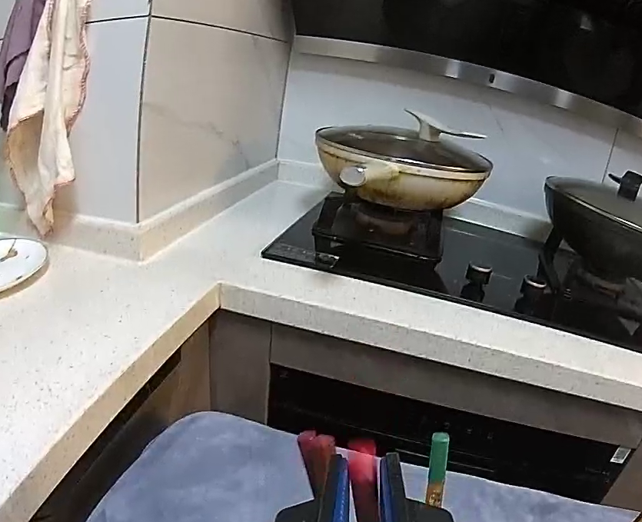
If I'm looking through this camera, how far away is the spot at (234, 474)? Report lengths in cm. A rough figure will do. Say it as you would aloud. forty-one centimetres
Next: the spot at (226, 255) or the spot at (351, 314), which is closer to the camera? the spot at (351, 314)
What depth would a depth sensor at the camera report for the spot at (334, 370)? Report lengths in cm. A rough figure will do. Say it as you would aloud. sixty-seven centimetres
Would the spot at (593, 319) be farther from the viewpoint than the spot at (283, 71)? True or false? false
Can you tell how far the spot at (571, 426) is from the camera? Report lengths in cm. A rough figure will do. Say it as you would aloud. sixty centimetres
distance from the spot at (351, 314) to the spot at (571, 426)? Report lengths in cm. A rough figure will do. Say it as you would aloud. thirty-seven centimetres
